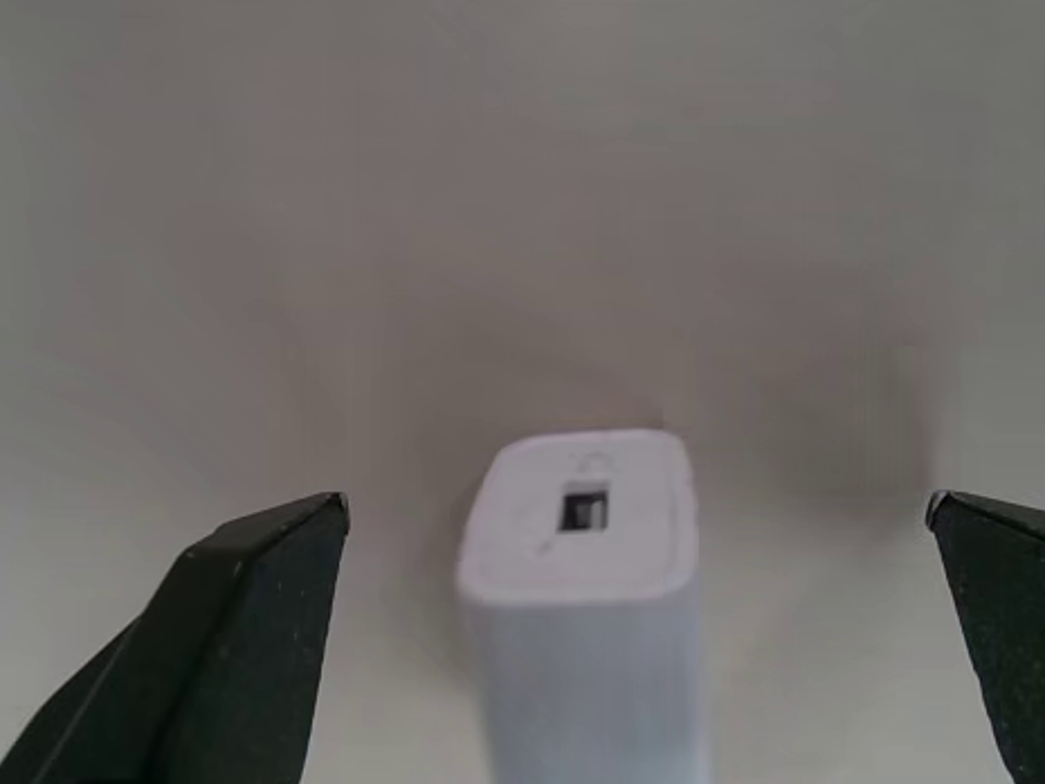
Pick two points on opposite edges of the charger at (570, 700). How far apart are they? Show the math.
Real size ≈ 2.1 cm
Edge pixels: (481, 705), (696, 693)
Apparent size = √((696 - 481)² + (705 - 693)²) = 215 px
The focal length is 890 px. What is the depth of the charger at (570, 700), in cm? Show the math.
Distance = focal length × real size / apparent size = 890 × 2.1 / 215 = 8.7 cm
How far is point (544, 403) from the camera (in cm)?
11.0
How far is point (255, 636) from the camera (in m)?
0.075
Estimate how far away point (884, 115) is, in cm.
9.4
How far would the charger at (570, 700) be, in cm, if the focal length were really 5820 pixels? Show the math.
Distance = focal length × real size / apparent size = 5820 × 2.1 / 215 = 56.8 cm
